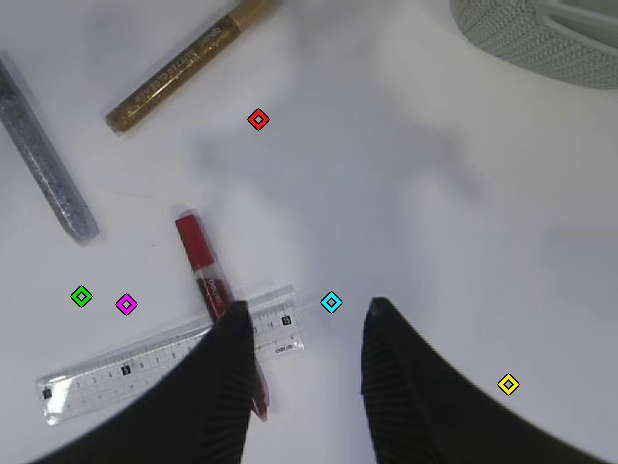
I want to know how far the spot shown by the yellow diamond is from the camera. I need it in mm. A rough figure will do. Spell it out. Three hundred five millimetres
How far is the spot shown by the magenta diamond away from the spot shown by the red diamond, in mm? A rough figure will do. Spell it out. One hundred forty-one millimetres
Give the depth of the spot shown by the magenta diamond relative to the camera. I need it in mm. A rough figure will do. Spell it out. Two hundred ninety-three millimetres
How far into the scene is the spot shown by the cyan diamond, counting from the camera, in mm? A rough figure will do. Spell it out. Three hundred millimetres
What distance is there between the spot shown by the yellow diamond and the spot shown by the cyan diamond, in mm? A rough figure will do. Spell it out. One hundred twenty-five millimetres
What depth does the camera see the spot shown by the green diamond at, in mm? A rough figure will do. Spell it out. Two hundred ninety-two millimetres
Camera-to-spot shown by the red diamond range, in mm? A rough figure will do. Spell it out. Three hundred one millimetres
